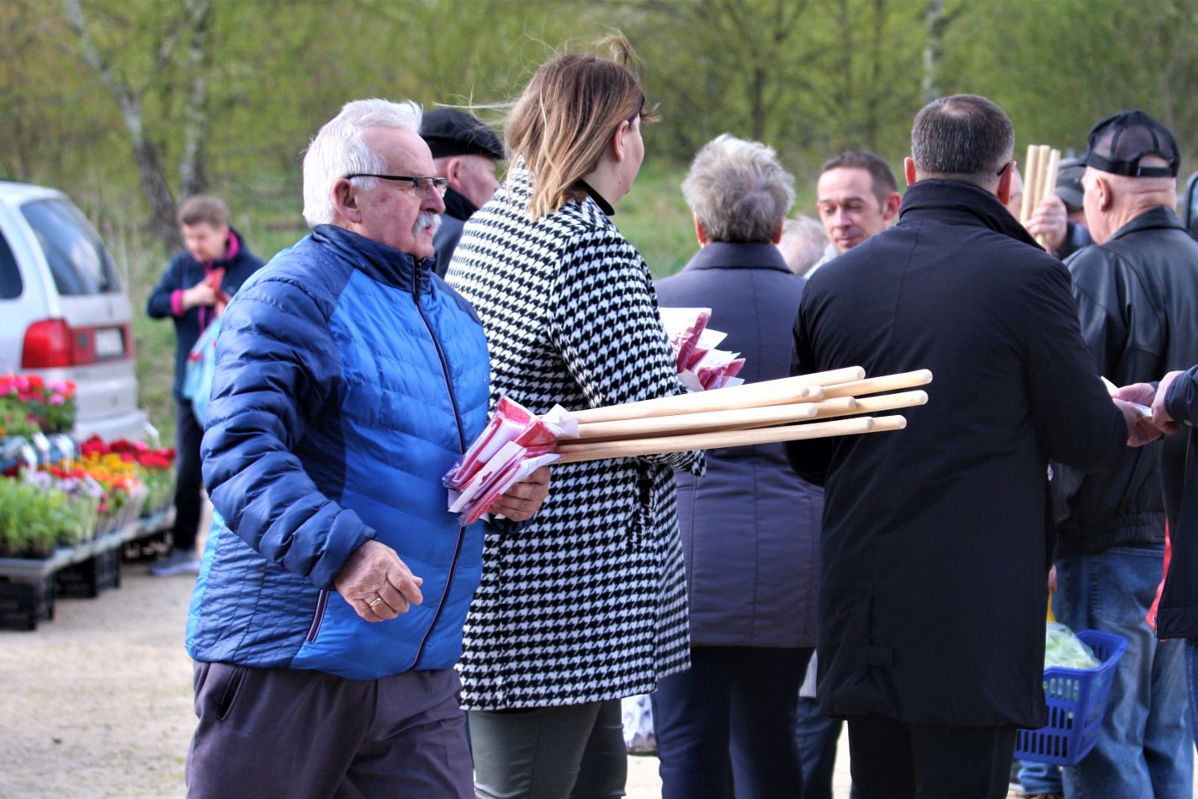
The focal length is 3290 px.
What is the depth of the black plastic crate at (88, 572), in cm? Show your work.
Endpoints: (55, 590), (121, 566)
Actual size ≈ 38.1 cm
Size in pixels = √((121 - 55)² + (590 - 566)²) = 70 px
Distance = focal length × actual size / size in pixels = 3290 × 38.1 / 70 = 1790.7 cm
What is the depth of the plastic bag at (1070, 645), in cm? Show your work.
Endpoints: (1043, 660), (1099, 661)
Actual size ≈ 13.2 cm
Size in pixels = √((1099 - 1043)² + (661 - 660)²) = 56 px
Distance = focal length × actual size / size in pixels = 3290 × 13.2 / 56 = 775.5 cm
